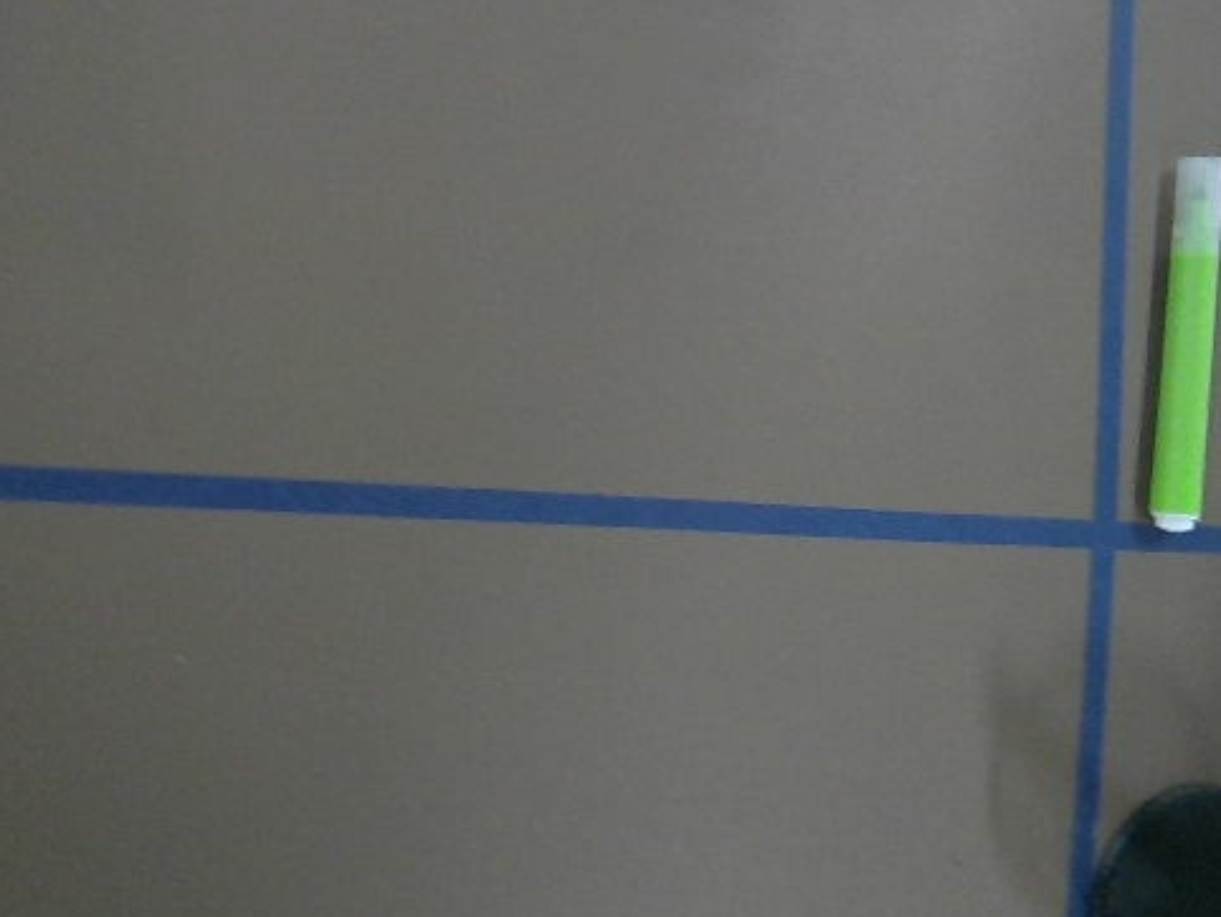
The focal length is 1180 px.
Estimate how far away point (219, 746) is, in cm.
34.0
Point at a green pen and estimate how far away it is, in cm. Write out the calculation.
Pixel: (1196, 211)
Endpoints: (1174, 531), (1202, 157)
Span in pixels = sqrt((1202 - 1174)^2 + (531 - 157)^2) = 375 px
True span: about 13.7 cm
Distance = focal length * true span / span in pixels = 1180 * 13.7 / 375 = 43.1 cm
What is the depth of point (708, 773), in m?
0.375
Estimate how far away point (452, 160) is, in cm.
36.3
